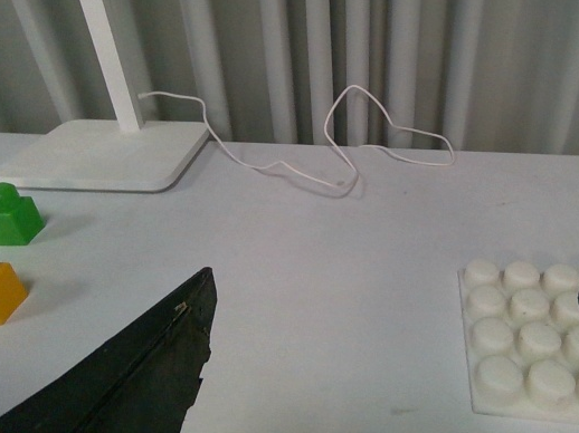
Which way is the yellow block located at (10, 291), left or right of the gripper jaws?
Left.
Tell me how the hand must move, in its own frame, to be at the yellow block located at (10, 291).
28.1 centimeters to the left, 18.4 centimeters down and 18.2 centimeters forward.
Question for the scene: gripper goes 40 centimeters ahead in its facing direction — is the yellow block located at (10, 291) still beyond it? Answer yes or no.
No.
